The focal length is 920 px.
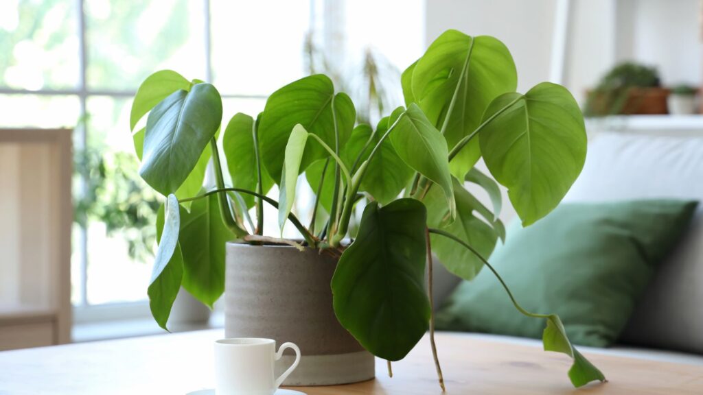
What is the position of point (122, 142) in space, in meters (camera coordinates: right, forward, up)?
(-0.78, 3.14, 0.19)

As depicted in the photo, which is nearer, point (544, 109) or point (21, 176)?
point (544, 109)

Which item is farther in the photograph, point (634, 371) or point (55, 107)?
point (55, 107)

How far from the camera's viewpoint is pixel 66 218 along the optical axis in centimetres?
226

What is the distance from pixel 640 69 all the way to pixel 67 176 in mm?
2336

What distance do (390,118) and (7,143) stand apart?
1492mm

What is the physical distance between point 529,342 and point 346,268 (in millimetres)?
1102

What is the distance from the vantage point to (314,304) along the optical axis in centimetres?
101

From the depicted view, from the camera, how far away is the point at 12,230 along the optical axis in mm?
2211

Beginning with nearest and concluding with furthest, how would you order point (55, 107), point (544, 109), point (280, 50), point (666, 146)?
point (544, 109) < point (666, 146) < point (55, 107) < point (280, 50)

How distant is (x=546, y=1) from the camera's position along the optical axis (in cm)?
398

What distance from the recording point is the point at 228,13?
3412 mm

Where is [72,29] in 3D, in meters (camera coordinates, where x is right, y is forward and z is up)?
(-0.93, 3.05, 0.56)

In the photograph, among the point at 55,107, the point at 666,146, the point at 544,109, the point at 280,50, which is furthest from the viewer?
the point at 280,50

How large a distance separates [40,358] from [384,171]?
0.56m

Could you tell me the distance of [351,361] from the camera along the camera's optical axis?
1.05m

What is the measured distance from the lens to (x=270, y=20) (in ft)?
11.7

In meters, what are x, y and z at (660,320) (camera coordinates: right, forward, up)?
(0.63, 1.88, -0.25)

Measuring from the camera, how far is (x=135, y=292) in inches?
128

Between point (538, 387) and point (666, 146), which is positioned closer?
point (538, 387)

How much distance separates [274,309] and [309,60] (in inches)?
92.9

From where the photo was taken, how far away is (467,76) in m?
1.08

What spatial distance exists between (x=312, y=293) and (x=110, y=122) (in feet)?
7.48
